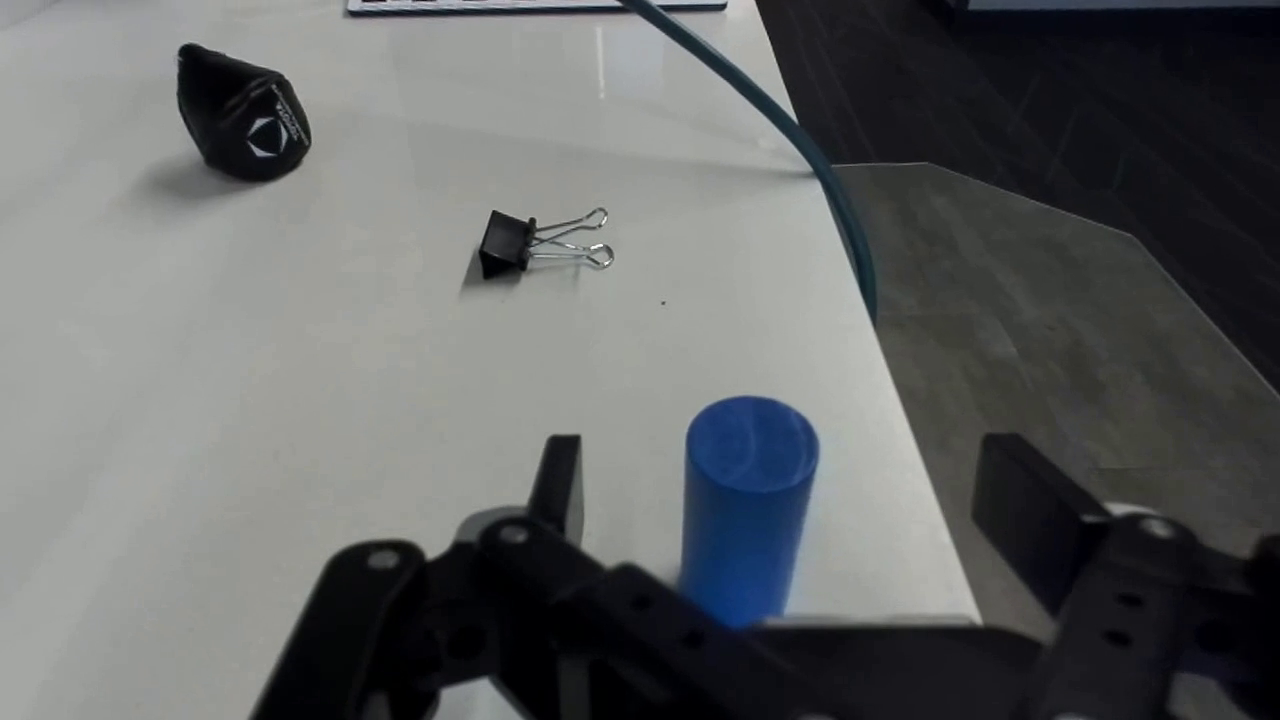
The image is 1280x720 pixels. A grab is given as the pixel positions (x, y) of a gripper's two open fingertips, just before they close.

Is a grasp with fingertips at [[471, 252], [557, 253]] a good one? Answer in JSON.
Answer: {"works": true}

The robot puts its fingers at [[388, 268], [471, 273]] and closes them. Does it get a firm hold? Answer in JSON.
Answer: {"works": false, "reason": "misses"}

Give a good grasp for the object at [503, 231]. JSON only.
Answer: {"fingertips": [[467, 252], [562, 252]]}

